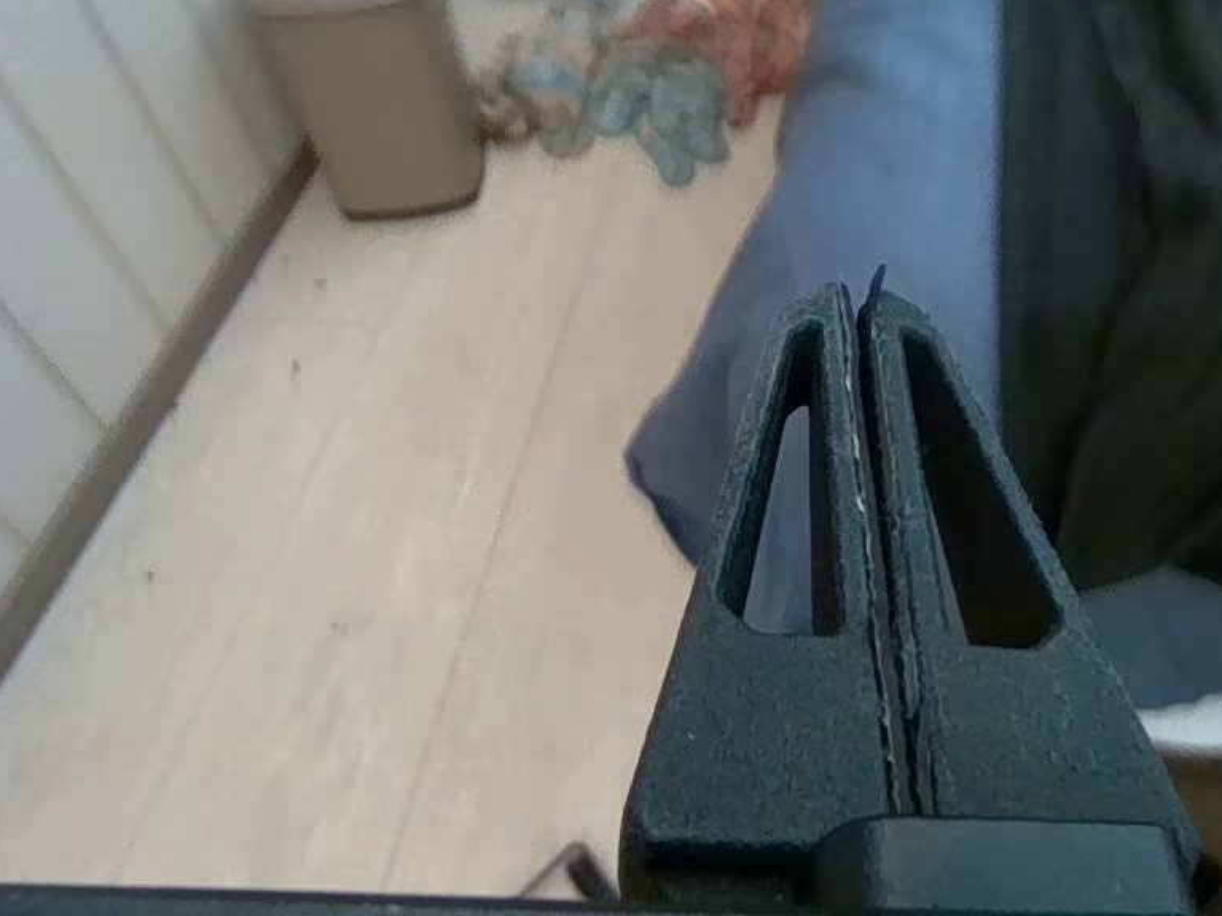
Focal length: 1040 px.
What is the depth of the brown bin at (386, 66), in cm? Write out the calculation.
Actual size ≈ 18.5 cm
Edge pixels: (295, 94), (457, 46)
Size in pixels = √((457 - 295)² + (94 - 46)²) = 169 px
Depth = focal length × actual size / size in pixels = 1040 × 18.5 / 169 = 113.8 cm
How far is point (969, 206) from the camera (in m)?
0.386
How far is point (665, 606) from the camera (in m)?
0.965
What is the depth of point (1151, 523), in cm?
37.2
